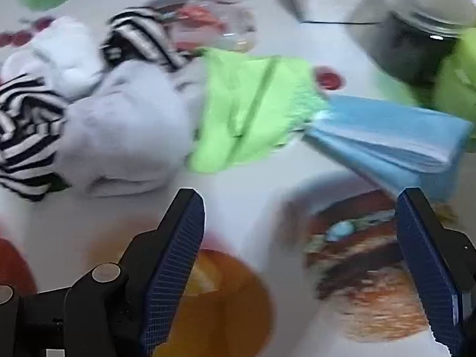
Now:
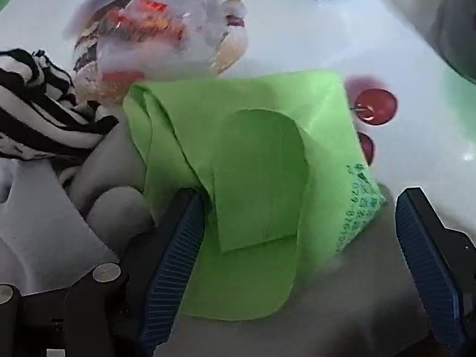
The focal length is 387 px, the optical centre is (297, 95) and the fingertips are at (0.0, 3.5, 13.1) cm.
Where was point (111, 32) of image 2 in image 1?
[178, 20]
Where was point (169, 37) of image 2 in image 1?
[216, 27]
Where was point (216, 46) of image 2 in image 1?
[243, 38]
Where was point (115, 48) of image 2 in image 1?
[182, 29]
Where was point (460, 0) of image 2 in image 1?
[387, 29]
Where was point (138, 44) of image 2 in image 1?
[196, 29]
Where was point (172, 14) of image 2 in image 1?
[218, 15]
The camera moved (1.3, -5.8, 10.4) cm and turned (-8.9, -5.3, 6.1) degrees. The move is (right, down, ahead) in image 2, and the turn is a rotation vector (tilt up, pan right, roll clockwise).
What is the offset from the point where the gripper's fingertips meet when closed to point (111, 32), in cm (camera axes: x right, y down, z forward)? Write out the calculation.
Same point in image 1: (178, 20)
Lens distortion: too large to triangulate
Estimated depth ≈ 14.1 cm
Right of the camera ≈ -7.4 cm
Down from the camera ≈ -2.5 cm
Offset = (right, down, depth) - fingertips = (-7.4, -2.5, 14.1) - (0.0, 3.5, 13.1) = (-7.4, -6.0, 1.0) cm
If I closed now, would that point be between the fingertips? no
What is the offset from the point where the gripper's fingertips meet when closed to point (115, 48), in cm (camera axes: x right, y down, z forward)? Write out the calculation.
Same point in image 1: (182, 29)
Lens distortion: too large to triangulate
Estimated depth ≈ 13.7 cm
Right of the camera ≈ -7.0 cm
Down from the camera ≈ -1.8 cm
Offset = (right, down, depth) - fingertips = (-7.0, -1.8, 13.7) - (0.0, 3.5, 13.1) = (-7.0, -5.3, 0.6) cm
If I closed now, would that point be between the fingertips? no
